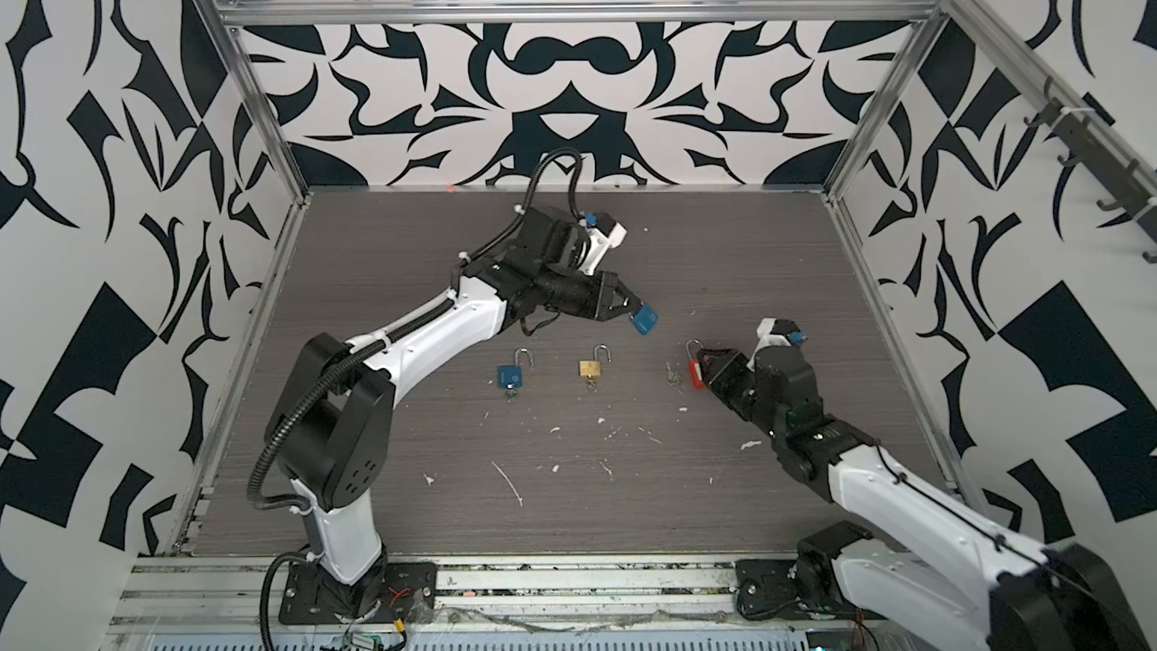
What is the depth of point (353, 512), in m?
0.57
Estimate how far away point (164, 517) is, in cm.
83.6
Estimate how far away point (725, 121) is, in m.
1.17
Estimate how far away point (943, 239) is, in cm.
95.9
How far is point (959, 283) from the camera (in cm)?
92.0
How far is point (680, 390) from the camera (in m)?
0.95
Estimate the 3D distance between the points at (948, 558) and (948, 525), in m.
0.03
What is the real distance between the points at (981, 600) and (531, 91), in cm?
95.3
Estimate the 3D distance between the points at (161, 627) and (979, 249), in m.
1.28
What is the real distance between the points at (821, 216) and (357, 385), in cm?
109.9
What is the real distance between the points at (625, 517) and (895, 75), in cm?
91.4
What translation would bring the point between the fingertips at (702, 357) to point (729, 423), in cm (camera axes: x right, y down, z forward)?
5.2, 11.3, 3.0
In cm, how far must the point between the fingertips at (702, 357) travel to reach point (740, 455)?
16.3
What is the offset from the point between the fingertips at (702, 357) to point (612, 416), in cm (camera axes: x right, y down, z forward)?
-13.6, 10.4, 4.0
